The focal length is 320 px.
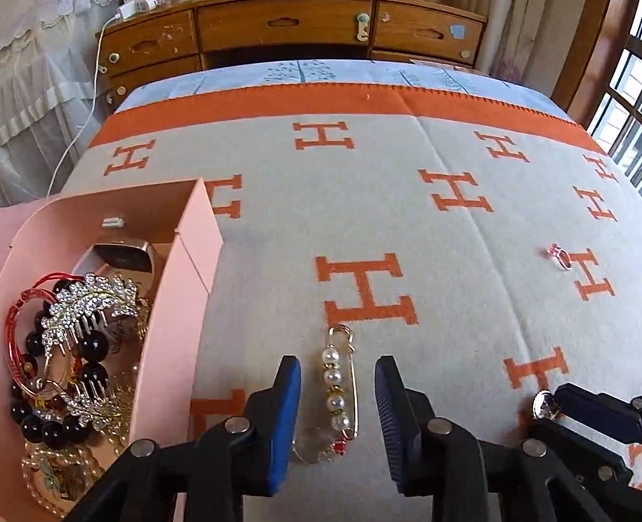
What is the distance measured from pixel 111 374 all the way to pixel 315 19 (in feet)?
3.049

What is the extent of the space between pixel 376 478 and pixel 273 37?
0.976 metres

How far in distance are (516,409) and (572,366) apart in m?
0.051

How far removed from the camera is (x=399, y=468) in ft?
0.216

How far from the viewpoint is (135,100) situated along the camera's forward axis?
1.065 ft

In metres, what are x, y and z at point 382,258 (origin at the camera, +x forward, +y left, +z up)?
(0.174, -0.034, 0.001)

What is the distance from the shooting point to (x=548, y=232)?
0.635 ft

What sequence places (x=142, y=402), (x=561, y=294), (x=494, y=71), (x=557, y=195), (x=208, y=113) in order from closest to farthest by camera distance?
(x=142, y=402) → (x=561, y=294) → (x=557, y=195) → (x=208, y=113) → (x=494, y=71)

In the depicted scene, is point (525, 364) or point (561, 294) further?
point (561, 294)

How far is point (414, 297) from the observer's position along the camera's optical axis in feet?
0.526

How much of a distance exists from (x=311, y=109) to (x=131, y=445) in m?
0.289

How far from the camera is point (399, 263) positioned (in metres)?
0.173

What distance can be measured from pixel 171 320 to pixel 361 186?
0.484ft

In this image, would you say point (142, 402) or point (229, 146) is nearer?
point (142, 402)

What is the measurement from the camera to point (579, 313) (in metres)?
0.153

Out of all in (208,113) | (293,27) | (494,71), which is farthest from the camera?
(494,71)

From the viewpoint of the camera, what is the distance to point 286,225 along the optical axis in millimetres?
188

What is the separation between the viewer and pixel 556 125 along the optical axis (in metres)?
0.319

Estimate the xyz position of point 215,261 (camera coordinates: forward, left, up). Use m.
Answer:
(0.167, 0.058, 0.000)

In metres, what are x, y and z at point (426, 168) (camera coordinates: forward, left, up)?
(0.225, -0.079, 0.071)

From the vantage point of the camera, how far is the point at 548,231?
0.194 m

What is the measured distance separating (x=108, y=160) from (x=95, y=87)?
3.012 feet

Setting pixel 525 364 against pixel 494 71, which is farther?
pixel 494 71
